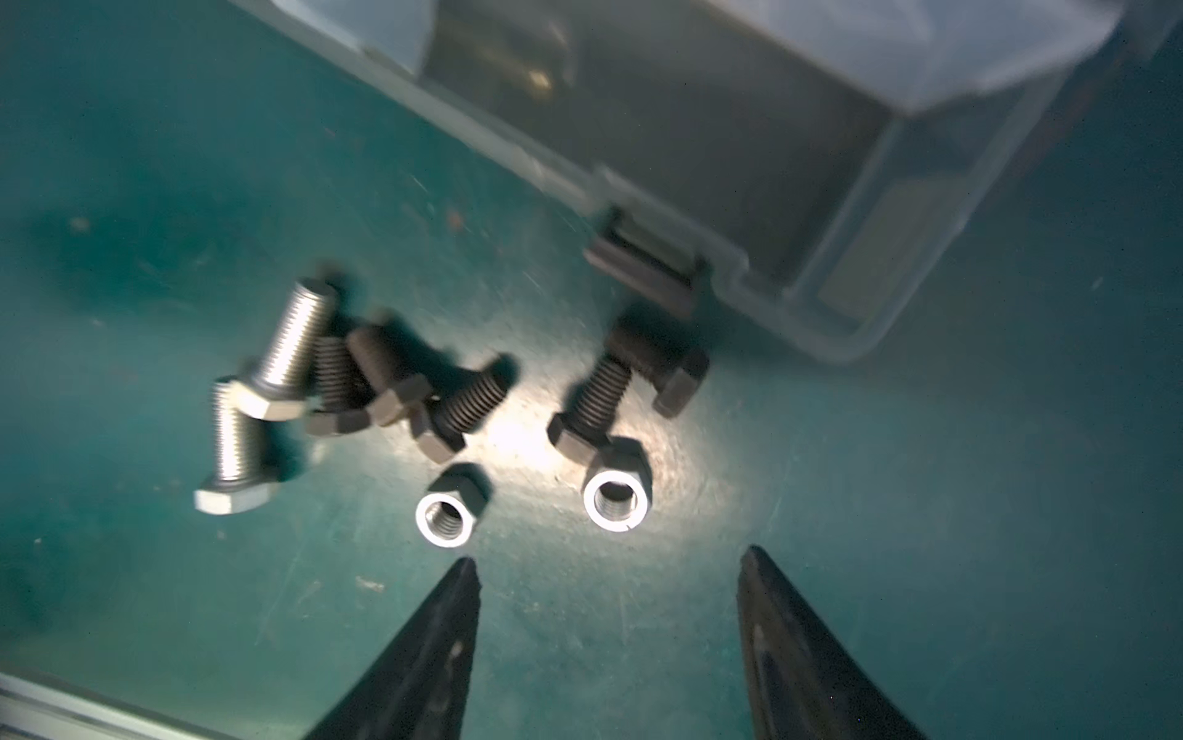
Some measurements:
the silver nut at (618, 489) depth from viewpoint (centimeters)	16
